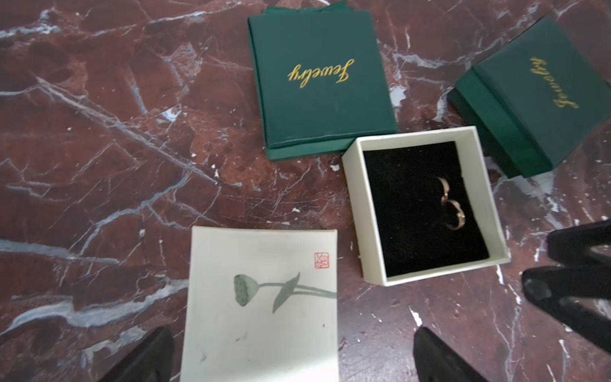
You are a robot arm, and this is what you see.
How far is point (53,283) from where the picture was taken?
14.4 cm
How far is point (165,304) from where the picture was taken?
15.1 cm
How far is point (406,20) from where the picture was taken?
22.9 cm
